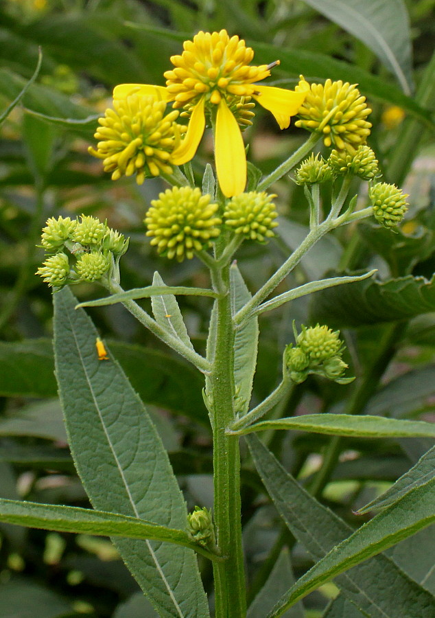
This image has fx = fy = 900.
### Taking the green stem seen at (162,332) as the reference, how far behind it is the spot at (405,302) in depth?
a. 6 cm b. 2 cm c. 4 cm d. 1 cm
c

### how far away is the green stem seen at (162,332) from the spot at (171,516)
a. 1 cm b. 6 cm c. 3 cm d. 2 cm
c

### Estimate depth: the leaf seen at (243,342).
a. 15 cm b. 7 cm
a

### Judging from the image, how far is the yellow flower seen at (219,96) from the leaf seen at (243,342)?
a. 7 cm b. 4 cm
b

